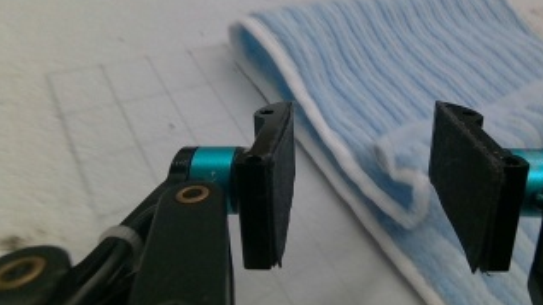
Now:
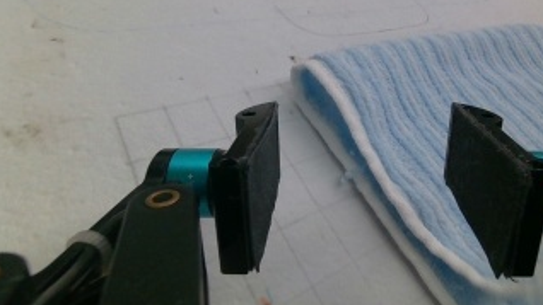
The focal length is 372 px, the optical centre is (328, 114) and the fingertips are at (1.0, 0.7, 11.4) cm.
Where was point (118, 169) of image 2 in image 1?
[47, 121]
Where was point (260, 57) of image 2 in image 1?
[207, 20]
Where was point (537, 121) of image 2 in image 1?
[483, 73]
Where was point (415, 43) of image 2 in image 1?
[360, 1]
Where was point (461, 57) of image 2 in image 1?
[409, 14]
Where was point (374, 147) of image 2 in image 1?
[312, 96]
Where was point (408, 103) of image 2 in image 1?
[351, 57]
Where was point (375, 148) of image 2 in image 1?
[313, 97]
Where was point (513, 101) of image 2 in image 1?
[460, 55]
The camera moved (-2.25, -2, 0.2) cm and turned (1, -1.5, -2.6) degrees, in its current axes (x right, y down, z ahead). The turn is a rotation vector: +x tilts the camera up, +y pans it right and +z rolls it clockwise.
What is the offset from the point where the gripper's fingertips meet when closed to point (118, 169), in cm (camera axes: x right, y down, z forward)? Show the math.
Same point in image 1: (47, 121)
Lens distortion: small
Without the rotation = (47, 121) rotated by (-1, 1.5, 2.6) degrees = (62, 115)
Parallax in x = 62 - 118 = -56 px
Pixels from centre = 62 - 328 = -266 px
Depth = (focal length * move right - pixels from centre * move ahead) / parallax = (372 * (-2.25) - (-266) * 0.2) / (-56) = (-837 - (-53.2)) / (-56) = -783.8 / (-56) = 14.0 cm
Right of the camera = (x - centre x) * depth / focal length = (118 - 328) * 14.0 / 372 = -7.9 cm
Down from the camera = (y - centre y) * depth / focal length = (169 - 114) * 14.0 / 372 = 2.1 cm
Offset = (right, down, depth) - fingertips = (-7.9, 2.1, 14.0) - (1.0, 0.7, 11.4) = (-8.9, 1.4, 2.6) cm
If I closed now, would that point be between the fingertips? no
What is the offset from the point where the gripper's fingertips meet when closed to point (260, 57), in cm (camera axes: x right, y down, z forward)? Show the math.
Same point in image 1: (207, 20)
Lens distortion: small
Without the rotation = (207, 20) rotated by (-1, 1.5, 2.6) degrees = (222, 22)
Parallax in x = 222 - 260 = -38 px
Pixels from centre = 222 - 328 = -106 px
Depth = (focal length * move right - pixels from centre * move ahead) / parallax = (372 * (-2.25) - (-106) * 0.2) / (-38) = (-837 - (-21.2)) / (-38) = -815.8 / (-38) = 21.5 cm
Right of the camera = (x - centre x) * depth / focal length = (260 - 328) * 21.5 / 372 = -3.9 cm
Down from the camera = (y - centre y) * depth / focal length = (57 - 114) * 21.5 / 372 = -3.3 cm
Offset = (right, down, depth) - fingertips = (-3.9, -3.3, 21.5) - (1.0, 0.7, 11.4) = (-4.9, -4.0, 10.1) cm
If I closed now, would that point be between the fingertips? no
